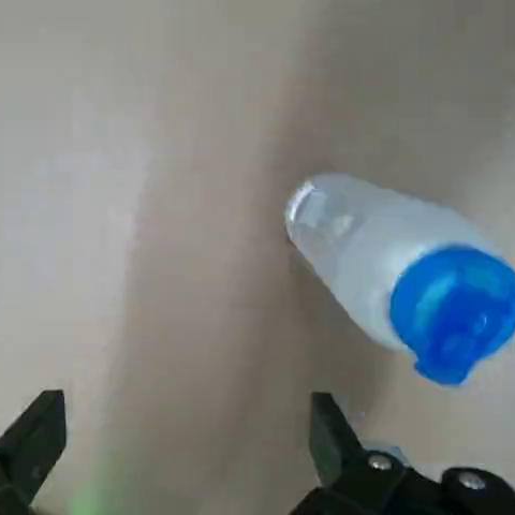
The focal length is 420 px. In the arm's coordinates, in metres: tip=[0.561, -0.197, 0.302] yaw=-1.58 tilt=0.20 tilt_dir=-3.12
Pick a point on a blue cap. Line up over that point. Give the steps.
Blue cap: at (457, 299)
Going straight down, the gripper lands at: (206, 218)
Gap right in the picture ~ 0.122 m
Gap up in the picture ~ 0.018 m (measured in the arm's xy plane; from this camera angle, the point appears below the landing spot)
Picture right, in the arm's axes = (cos(yaw), sin(yaw)) = (cos(-1.58), sin(-1.58)) = (-0.009, -1.000)
Picture up, in the arm's axes = (-sin(yaw), cos(yaw)) = (1.000, -0.009)
Move = gap right * picture right + gap up * picture up = 0.122 * (-0.009, -1.000) + 0.018 * (1.000, -0.009) = (0.017, -0.122) m
New position = tip + move = (0.561, -0.197) + (0.017, -0.122) = (0.578, -0.319) m
Distance to move = sqrt(0.017**2 + (-0.122)**2) = 0.123 m
Lined up before the move (within 0.02 m)? 0.123 >= 0.02, so no
